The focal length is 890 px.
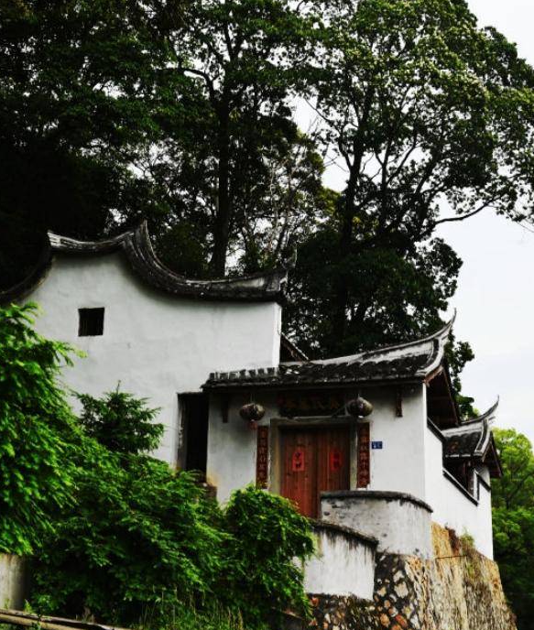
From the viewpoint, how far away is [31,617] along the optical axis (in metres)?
6.89

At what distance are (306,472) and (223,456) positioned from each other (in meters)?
1.50

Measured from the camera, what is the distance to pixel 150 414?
13097mm

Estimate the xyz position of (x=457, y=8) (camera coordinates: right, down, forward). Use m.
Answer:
(5.64, -9.07, 25.96)

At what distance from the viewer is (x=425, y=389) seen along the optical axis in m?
14.7

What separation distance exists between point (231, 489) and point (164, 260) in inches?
458

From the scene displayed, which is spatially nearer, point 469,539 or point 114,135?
point 469,539

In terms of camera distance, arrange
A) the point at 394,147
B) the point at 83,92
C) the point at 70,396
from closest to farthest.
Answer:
the point at 70,396
the point at 83,92
the point at 394,147

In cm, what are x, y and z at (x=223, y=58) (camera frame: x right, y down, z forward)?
(-135, -789, 2711)

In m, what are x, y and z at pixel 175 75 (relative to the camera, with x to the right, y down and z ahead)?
(-2.51, -6.55, 24.17)

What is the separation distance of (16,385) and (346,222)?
2263cm

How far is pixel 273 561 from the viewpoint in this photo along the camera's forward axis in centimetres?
1046

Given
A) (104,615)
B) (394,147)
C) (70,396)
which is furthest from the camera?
(394,147)

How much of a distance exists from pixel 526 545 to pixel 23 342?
89.4ft

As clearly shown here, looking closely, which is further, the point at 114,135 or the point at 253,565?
the point at 114,135

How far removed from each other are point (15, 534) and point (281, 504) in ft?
17.5

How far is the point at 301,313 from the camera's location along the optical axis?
2689 centimetres

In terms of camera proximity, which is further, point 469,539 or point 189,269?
point 189,269

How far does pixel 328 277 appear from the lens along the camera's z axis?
84.1 feet

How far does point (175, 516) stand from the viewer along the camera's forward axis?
908 cm

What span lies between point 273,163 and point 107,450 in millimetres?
21019

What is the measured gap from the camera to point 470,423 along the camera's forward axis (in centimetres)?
2265

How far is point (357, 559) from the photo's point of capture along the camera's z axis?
12.2 m
